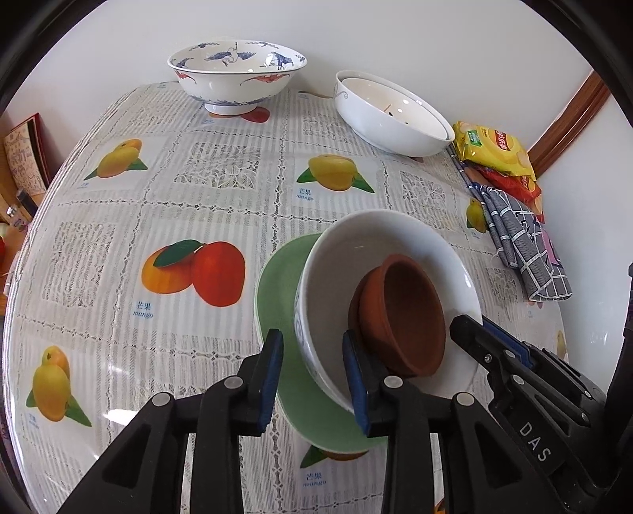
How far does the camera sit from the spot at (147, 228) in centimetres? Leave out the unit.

16.8

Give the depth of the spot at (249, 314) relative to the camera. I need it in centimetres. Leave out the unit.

16.8

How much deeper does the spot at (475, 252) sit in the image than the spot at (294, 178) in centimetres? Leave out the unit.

4.6

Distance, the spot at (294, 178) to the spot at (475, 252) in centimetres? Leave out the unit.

25.0

